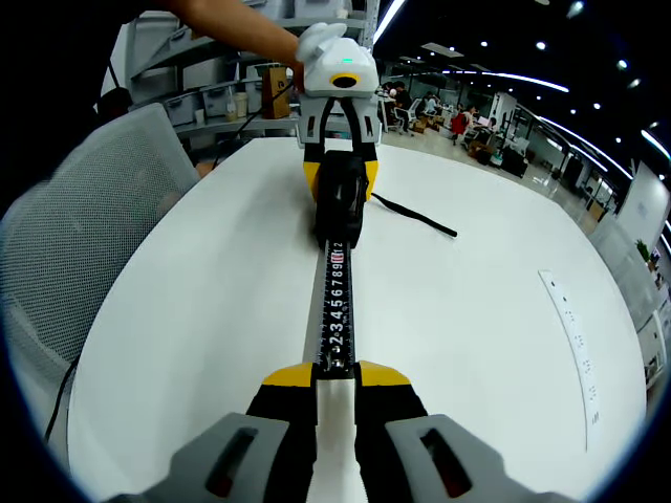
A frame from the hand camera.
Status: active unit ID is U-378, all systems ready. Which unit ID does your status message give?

U-378

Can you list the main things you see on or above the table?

Tape measure, white ruler, two grippers

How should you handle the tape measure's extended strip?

Hold its end firmly and keep it straight so it doesn't bend or snap back.

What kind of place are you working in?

An open office or workshop

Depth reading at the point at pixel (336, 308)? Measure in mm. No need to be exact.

152 mm

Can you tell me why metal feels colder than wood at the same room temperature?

Metal conducts heat away from your skin faster than wood does.

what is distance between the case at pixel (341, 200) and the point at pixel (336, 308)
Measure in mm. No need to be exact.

94 mm

